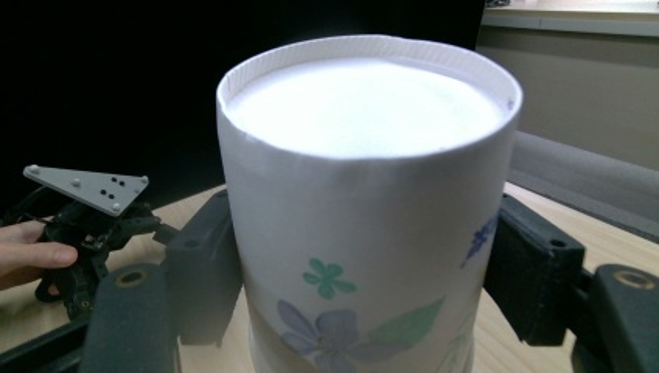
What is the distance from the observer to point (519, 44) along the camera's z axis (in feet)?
4.845

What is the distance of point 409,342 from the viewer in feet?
0.229

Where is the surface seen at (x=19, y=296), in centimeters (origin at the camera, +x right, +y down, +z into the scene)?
(-33.7, 12.0, 36.6)

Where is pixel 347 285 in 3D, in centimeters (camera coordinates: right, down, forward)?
(0.3, 1.8, 6.2)

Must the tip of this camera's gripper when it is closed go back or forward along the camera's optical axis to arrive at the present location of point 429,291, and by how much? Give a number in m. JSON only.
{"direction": "back", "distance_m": 0.048}

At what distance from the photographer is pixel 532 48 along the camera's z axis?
1.440m

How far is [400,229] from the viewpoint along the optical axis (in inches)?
2.17

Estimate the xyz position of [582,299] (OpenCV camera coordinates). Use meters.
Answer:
(0.050, 0.022, 0.066)

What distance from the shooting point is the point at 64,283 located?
11.18 inches

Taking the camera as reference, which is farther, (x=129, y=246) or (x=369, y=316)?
(x=129, y=246)

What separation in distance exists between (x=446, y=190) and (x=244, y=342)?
29.5 cm

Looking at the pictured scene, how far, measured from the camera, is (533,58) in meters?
1.449

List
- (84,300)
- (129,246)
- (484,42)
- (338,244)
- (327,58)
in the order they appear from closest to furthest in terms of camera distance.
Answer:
(338,244) → (327,58) → (84,300) → (129,246) → (484,42)

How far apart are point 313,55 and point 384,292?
6.2 centimetres

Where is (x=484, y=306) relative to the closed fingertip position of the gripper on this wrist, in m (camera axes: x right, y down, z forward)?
(0.134, 0.105, 0.198)

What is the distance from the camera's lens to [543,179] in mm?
1635

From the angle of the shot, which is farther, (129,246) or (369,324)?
(129,246)

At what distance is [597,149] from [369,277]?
5.627ft

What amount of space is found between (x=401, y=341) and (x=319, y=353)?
18 millimetres

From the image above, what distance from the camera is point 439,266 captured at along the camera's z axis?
0.062m

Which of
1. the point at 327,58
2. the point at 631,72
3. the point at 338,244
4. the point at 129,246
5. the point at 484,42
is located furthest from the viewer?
the point at 484,42

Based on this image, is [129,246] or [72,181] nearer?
[72,181]

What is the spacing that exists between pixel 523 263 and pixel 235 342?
285mm

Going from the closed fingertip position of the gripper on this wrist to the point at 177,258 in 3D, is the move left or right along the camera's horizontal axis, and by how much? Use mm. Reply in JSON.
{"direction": "left", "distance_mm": 39}

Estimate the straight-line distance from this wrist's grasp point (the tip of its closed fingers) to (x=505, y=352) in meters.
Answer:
0.245

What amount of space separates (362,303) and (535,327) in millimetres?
40

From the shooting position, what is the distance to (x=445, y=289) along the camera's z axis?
0.218 ft
